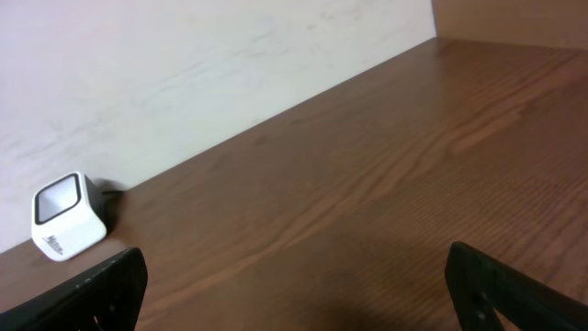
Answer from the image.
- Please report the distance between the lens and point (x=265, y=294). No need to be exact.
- About 28 cm.
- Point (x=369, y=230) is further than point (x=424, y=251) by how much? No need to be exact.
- About 4 cm.
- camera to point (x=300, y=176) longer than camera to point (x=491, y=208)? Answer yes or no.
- Yes.
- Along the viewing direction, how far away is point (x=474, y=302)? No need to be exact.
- About 8 cm.
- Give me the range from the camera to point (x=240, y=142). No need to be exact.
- About 57 cm.
